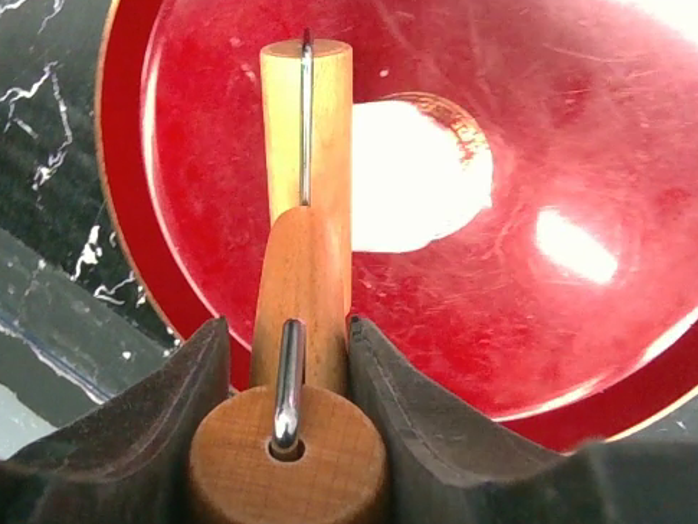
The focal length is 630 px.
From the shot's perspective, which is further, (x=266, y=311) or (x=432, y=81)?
(x=432, y=81)

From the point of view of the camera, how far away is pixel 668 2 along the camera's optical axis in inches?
9.43

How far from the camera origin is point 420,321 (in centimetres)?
31.9

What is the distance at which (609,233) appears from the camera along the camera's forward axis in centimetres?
27.9

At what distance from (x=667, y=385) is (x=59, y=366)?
353 mm

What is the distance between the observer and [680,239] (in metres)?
0.273

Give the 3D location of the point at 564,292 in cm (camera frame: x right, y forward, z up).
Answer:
(9.8, 29.5, -1.4)

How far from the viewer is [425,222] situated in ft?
0.973

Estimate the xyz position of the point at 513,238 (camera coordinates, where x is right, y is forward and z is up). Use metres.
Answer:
(0.074, 0.291, 0.011)

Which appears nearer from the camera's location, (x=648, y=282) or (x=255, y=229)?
(x=648, y=282)

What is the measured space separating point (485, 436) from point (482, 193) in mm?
219

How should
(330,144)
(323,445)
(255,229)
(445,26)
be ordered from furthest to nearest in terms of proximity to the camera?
1. (255,229)
2. (445,26)
3. (330,144)
4. (323,445)

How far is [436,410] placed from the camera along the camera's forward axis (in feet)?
0.285

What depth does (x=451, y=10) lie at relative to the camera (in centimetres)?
25.9

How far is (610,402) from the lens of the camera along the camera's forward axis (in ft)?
0.993

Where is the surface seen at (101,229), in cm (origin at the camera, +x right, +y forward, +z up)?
(-14.3, 34.9, 1.9)

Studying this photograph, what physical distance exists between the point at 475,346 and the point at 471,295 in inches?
1.09

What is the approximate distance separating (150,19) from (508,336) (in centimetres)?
22.7

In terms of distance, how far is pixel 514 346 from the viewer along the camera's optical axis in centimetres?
31.1

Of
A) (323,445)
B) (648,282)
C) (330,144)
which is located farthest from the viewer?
(648,282)

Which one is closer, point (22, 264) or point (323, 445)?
point (323, 445)

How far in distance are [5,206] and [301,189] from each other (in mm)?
248

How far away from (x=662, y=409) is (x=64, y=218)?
0.323 metres
